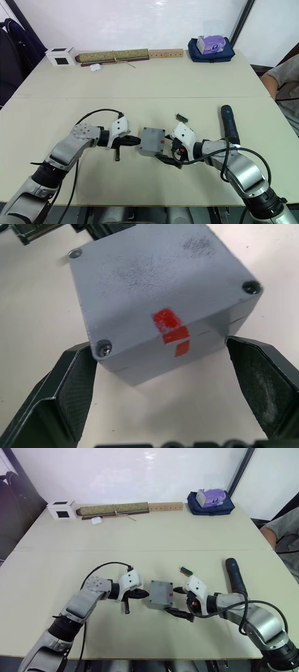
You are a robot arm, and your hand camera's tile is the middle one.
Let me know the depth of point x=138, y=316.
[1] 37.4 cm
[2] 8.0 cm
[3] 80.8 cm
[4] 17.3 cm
2
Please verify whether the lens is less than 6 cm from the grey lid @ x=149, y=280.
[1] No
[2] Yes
1
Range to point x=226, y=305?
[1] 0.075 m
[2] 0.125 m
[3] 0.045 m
1
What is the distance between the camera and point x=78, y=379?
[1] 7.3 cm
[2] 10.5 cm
1
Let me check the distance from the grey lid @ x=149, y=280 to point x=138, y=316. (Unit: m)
0.020 m
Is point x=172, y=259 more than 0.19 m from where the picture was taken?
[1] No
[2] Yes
1
